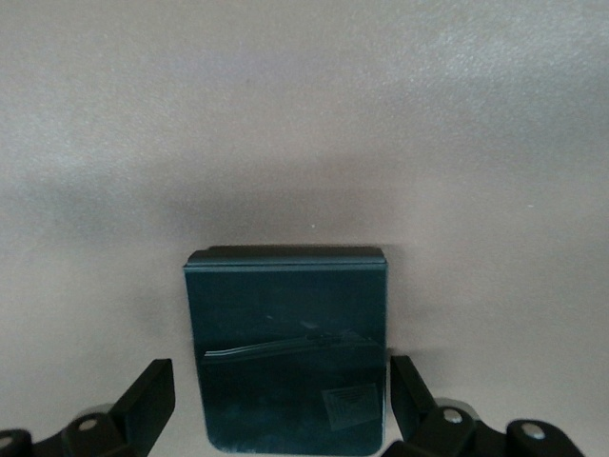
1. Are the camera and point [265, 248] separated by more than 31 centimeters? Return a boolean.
False
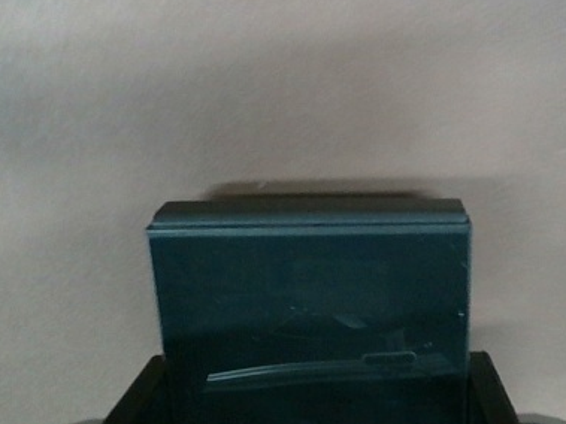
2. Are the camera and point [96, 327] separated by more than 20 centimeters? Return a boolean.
False
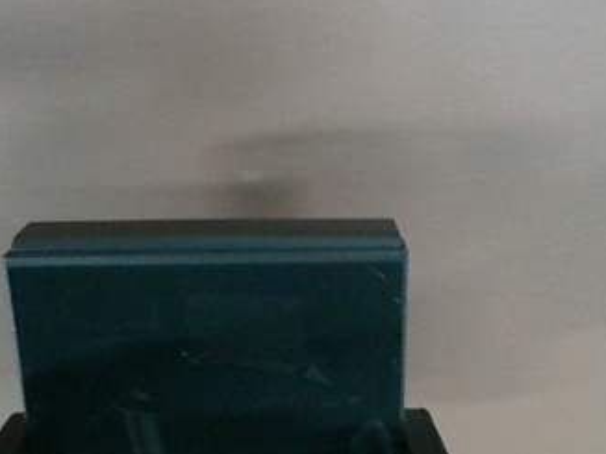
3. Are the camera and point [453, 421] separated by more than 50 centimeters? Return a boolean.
False
